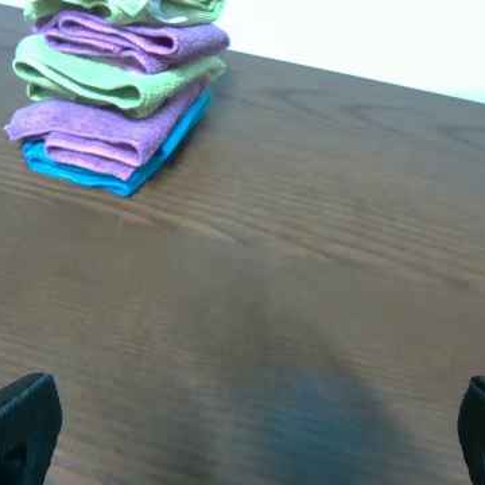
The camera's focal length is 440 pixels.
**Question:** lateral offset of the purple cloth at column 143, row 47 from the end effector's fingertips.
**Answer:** 8.2 centimeters to the left

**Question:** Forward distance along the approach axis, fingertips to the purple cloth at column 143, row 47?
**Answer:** 27.3 centimeters

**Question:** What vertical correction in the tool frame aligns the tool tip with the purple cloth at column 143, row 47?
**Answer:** 6.0 centimeters up

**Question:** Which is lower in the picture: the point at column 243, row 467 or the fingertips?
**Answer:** the point at column 243, row 467

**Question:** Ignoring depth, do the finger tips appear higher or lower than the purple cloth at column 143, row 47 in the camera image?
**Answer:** lower

